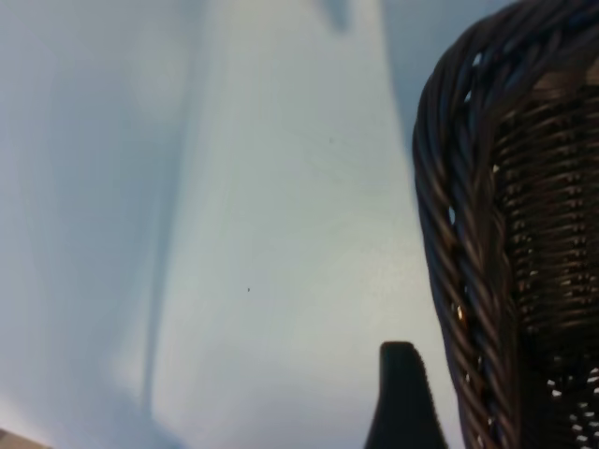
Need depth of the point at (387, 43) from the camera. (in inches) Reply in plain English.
Roughly 7.7 in from the viewpoint.
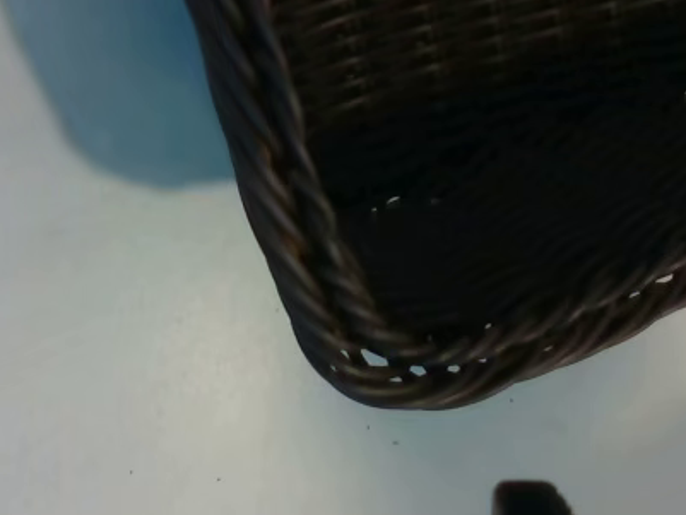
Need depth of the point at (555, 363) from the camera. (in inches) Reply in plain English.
Roughly 7.9 in from the viewpoint.
